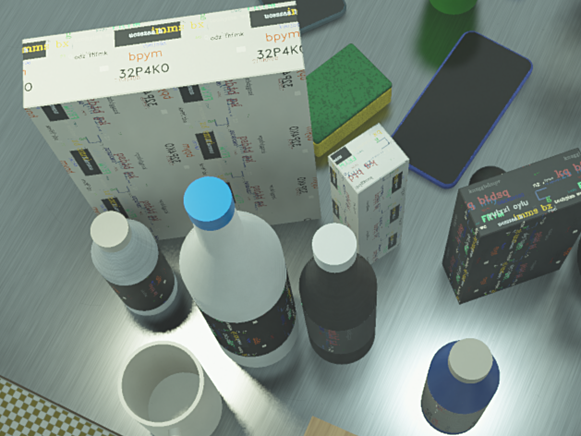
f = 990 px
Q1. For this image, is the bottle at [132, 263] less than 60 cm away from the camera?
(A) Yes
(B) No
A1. B

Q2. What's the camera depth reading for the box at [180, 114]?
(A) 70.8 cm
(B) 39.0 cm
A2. A

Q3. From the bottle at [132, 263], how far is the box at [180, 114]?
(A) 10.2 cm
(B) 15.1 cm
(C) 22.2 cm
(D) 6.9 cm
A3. B

